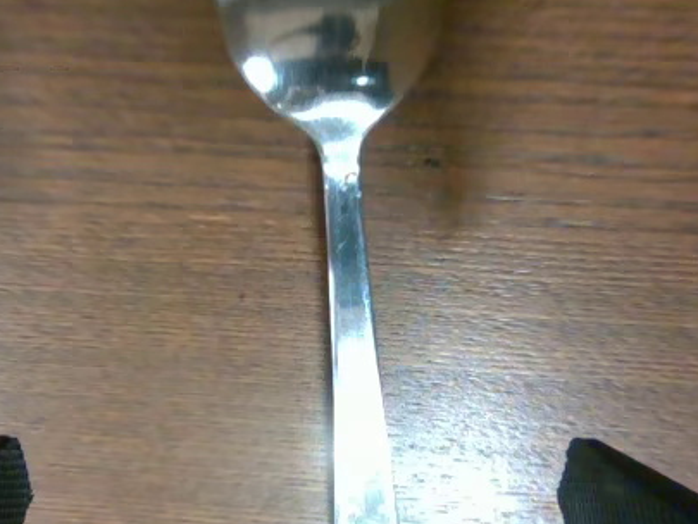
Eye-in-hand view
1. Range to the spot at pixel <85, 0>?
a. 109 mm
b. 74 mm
a
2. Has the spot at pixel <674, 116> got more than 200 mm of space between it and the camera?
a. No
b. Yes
a
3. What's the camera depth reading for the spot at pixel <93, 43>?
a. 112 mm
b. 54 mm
a
